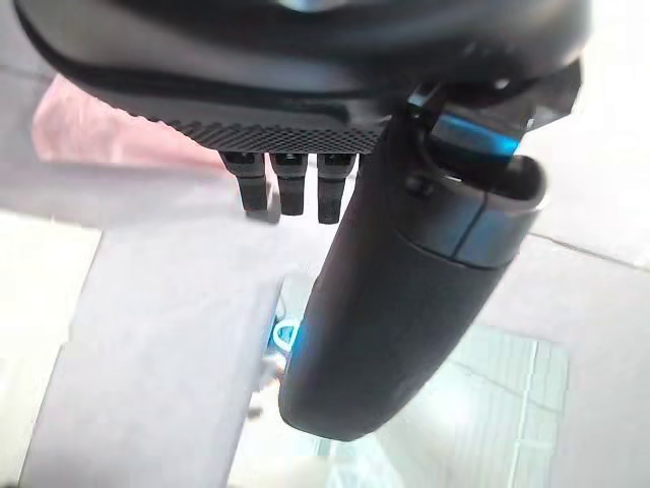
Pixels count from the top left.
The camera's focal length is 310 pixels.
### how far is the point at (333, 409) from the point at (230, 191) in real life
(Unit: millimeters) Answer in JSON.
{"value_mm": 543}

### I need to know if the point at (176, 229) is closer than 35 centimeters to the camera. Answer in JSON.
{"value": false}

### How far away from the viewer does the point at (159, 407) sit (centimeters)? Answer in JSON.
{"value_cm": 50.0}

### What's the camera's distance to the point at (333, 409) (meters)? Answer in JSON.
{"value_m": 0.084}

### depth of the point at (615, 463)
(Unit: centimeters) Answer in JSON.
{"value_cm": 59.8}

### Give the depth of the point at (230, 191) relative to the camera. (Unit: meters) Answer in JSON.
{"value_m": 0.570}

